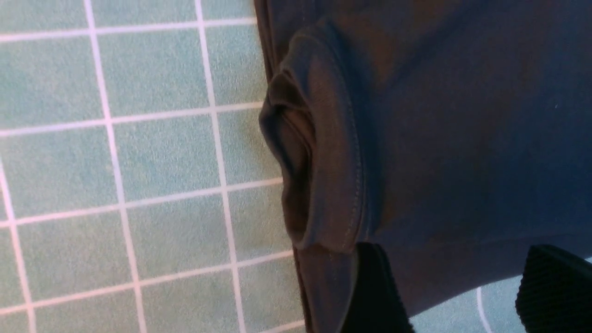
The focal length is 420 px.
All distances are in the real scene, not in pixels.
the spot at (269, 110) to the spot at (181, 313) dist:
11.7 centimetres
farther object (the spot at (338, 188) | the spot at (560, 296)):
the spot at (338, 188)
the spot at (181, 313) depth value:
22.1 centimetres
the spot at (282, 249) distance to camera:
23.0 centimetres
